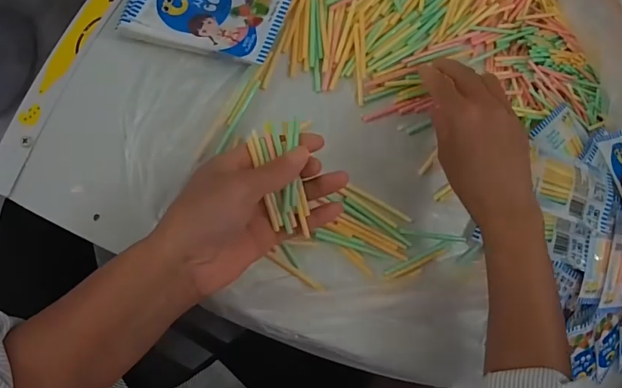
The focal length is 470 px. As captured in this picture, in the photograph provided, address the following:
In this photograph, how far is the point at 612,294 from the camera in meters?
0.364

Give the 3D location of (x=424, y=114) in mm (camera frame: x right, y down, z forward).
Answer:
(91, -65, 362)

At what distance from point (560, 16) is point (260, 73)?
0.336 meters

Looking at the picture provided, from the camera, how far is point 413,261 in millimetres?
343

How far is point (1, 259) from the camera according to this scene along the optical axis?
44.2 cm

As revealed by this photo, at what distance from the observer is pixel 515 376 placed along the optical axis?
261 millimetres

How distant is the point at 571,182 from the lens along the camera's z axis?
14.23 inches

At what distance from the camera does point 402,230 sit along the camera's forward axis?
1.134 ft

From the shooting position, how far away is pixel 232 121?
313mm

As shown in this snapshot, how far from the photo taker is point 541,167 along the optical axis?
36.4 centimetres

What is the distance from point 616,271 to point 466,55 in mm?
248

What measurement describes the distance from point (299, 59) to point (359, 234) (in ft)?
0.448

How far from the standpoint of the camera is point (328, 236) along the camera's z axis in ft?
1.047

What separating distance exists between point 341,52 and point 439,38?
0.325 feet

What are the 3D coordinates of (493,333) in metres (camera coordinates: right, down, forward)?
(0.128, 0.097, 0.296)

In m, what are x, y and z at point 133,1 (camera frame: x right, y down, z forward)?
(-0.125, -0.137, 0.291)
